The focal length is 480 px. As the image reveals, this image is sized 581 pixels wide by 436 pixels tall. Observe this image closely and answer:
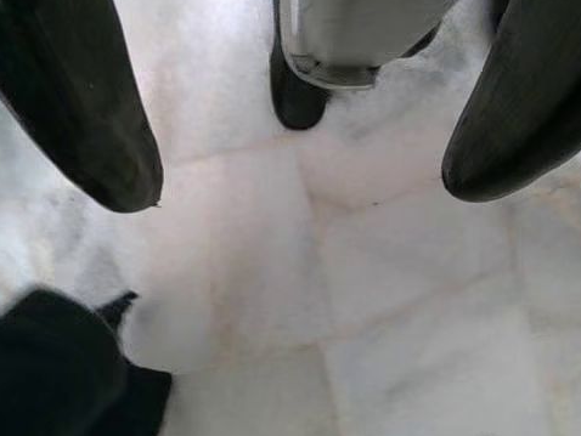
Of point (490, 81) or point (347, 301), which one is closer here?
point (490, 81)

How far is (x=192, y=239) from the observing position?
0.616 meters

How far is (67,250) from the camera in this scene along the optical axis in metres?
0.604

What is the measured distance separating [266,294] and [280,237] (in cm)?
7.6

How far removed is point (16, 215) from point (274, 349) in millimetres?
363

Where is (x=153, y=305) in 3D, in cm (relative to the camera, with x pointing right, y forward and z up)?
(-17.2, 61.5, -11.0)

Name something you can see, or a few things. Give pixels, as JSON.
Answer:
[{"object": "black cloth", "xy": [34, 403]}]

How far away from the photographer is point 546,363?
0.671 metres

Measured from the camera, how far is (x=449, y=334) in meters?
0.655

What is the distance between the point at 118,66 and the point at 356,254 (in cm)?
58.0

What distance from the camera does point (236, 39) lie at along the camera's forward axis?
606 mm

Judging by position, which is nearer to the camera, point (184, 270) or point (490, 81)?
point (490, 81)

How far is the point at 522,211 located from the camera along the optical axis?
65.8cm

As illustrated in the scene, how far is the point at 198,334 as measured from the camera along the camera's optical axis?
24.46 inches

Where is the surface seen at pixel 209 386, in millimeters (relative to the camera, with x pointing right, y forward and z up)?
(-104, 624, -216)

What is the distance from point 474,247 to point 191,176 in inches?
15.11

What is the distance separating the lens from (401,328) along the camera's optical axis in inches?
25.51
